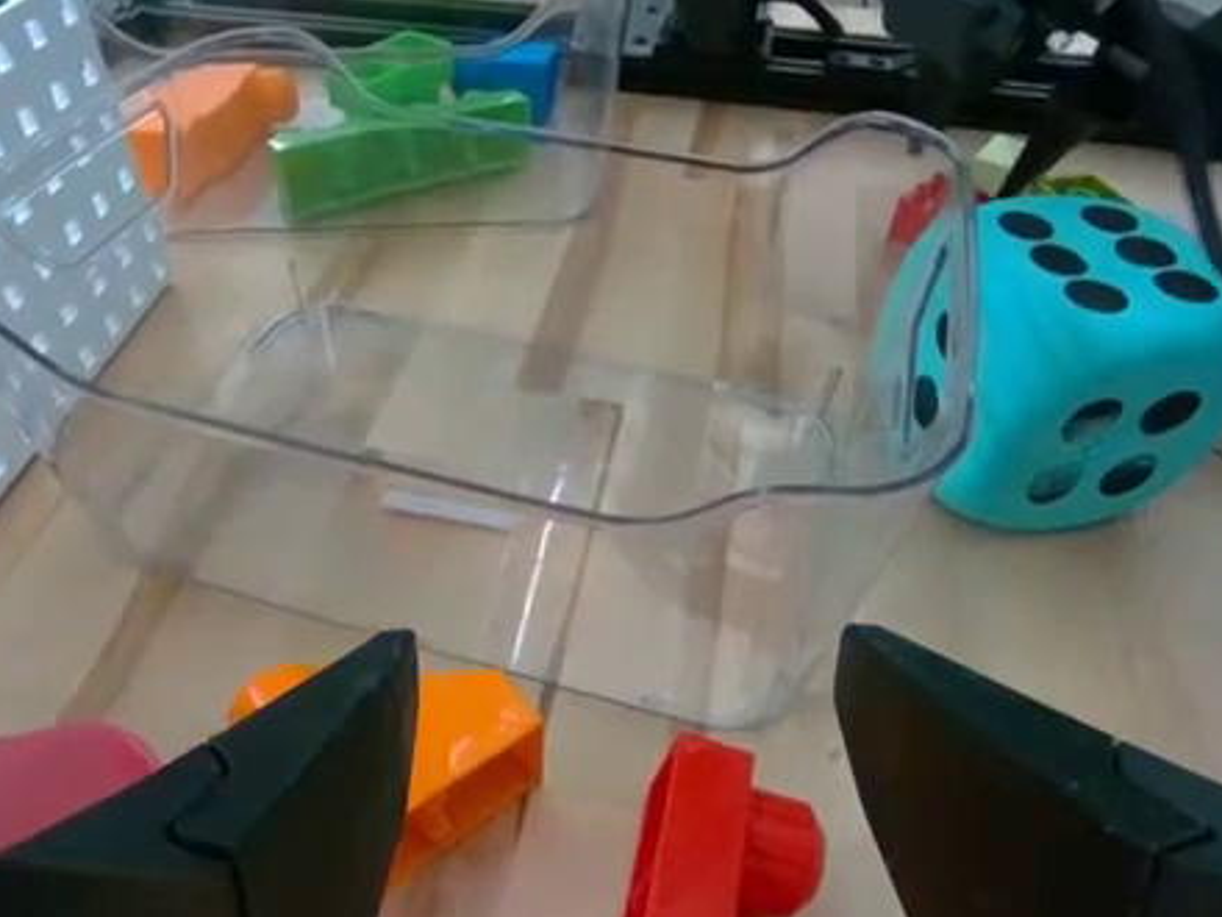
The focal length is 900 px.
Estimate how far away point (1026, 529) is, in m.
0.296
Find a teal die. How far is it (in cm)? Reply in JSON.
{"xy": [1115, 326], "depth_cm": 24.4}
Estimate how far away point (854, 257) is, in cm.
41.2
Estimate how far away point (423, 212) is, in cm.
42.9
